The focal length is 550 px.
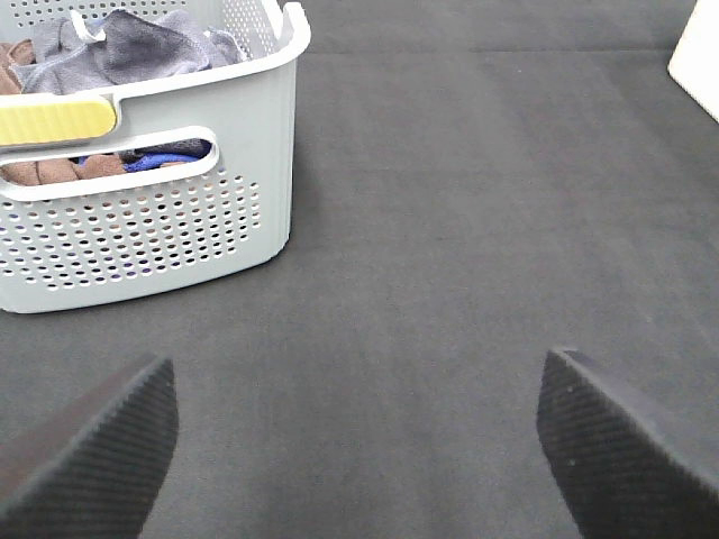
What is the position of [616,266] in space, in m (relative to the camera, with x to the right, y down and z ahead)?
(0.228, 0.019, 0.492)

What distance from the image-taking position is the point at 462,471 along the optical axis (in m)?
0.362

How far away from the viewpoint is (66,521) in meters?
0.077

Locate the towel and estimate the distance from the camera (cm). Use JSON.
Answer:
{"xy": [146, 46], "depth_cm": 47.0}

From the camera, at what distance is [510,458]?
0.370 meters

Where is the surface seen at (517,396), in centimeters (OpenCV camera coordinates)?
(11.5, 10.9, 40.0)

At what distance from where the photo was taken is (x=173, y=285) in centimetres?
42.4

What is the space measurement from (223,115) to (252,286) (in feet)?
0.542

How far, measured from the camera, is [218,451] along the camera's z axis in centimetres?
35.8

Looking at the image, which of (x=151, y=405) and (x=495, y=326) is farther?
(x=495, y=326)

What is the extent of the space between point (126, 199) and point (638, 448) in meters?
0.322

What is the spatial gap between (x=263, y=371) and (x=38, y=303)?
166 mm

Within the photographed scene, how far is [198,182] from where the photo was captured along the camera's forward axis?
1.161 ft

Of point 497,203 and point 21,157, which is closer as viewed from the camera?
point 21,157

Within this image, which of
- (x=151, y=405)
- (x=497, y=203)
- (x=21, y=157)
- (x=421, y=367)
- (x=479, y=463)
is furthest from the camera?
(x=497, y=203)

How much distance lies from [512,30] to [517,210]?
0.361 metres

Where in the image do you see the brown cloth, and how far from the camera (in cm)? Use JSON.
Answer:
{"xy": [56, 171], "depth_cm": 41.9}

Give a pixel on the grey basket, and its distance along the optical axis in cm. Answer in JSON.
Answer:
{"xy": [169, 229], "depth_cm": 37.6}

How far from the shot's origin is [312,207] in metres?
0.512

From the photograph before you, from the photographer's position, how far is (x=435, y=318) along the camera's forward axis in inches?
17.33
